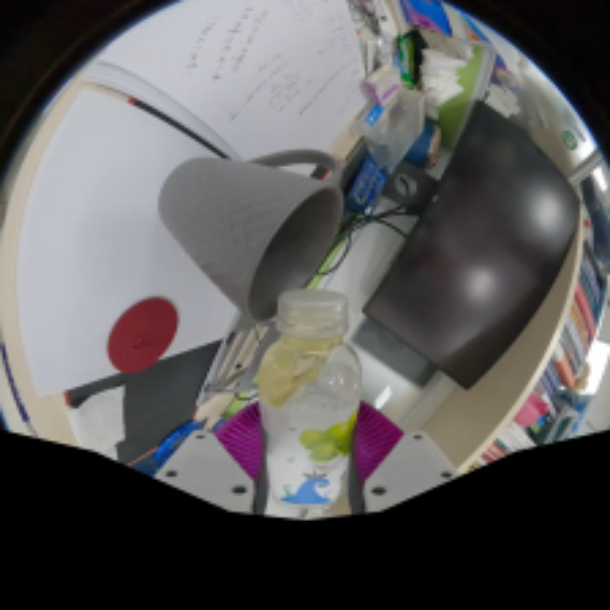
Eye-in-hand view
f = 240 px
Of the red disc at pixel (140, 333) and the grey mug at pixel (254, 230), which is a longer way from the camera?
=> the red disc
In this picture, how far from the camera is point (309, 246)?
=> 16.0 centimeters
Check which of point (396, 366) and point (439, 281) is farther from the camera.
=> point (396, 366)
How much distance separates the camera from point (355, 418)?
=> 10.6 centimeters
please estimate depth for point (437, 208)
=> 35.6 centimeters
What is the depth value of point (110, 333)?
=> 14.0 centimeters
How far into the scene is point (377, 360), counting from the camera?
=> 54.7 centimeters
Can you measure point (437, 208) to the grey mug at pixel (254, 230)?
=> 39.7 centimeters
